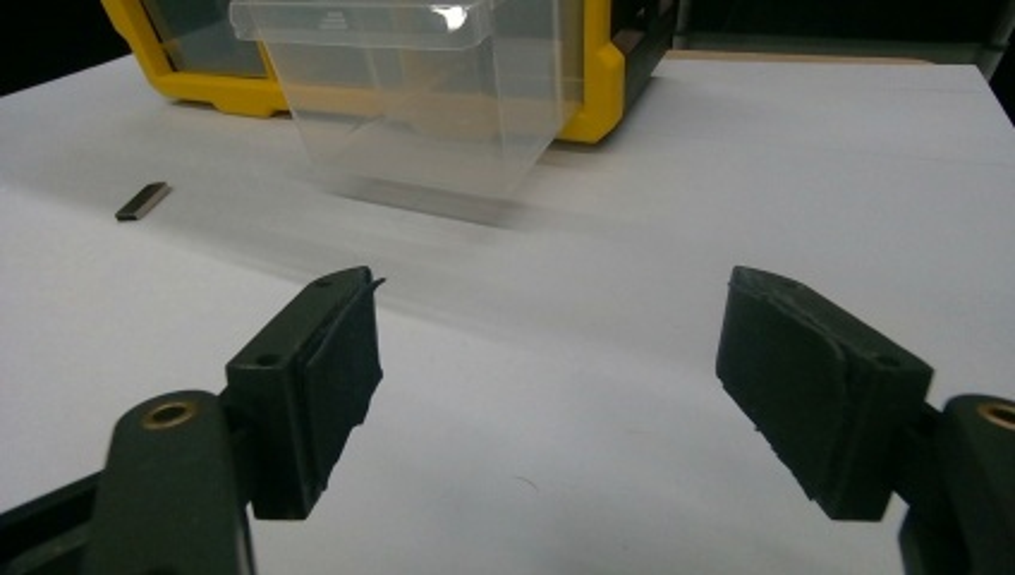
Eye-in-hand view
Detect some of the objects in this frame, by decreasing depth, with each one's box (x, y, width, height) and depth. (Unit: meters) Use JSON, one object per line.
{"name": "yellow and black toolbox", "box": [103, 0, 574, 144], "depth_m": 0.408}
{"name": "small dark metal piece", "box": [115, 182, 55, 38], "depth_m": 0.296}
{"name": "clear plastic container", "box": [230, 0, 352, 194], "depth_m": 0.205}
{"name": "small dark metal piece", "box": [716, 268, 215, 252], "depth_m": 0.089}
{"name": "small dark metal piece", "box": [223, 268, 160, 252], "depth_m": 0.087}

